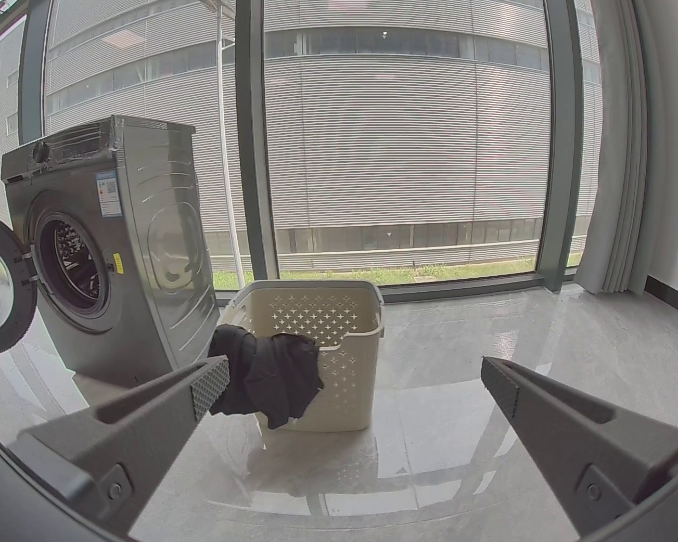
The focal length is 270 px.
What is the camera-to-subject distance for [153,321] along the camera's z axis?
661mm

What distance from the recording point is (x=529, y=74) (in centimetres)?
91.0

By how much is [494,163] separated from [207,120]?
1350mm

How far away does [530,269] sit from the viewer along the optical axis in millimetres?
1376

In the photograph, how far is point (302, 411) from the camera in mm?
586

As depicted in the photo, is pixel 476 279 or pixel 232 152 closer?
pixel 232 152

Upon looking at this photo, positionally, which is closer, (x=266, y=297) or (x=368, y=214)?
(x=266, y=297)

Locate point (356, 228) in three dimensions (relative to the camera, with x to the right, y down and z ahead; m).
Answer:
(0.080, -0.197, 1.239)

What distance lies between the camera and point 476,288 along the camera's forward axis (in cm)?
131.8

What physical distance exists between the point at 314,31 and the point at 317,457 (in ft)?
4.827

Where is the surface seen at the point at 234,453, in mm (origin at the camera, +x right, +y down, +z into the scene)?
(-273, 495, 645)

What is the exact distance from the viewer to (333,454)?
65.1 cm

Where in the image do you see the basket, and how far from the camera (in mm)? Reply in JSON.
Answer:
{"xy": [351, 312], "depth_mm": 810}

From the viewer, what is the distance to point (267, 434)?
2.315 ft

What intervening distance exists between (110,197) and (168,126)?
0.987ft

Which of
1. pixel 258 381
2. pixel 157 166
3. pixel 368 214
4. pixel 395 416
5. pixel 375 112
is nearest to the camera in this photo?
pixel 258 381

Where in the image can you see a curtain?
[618,137]

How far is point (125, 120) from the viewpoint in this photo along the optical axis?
0.476m

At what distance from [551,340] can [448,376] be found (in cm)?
49.9
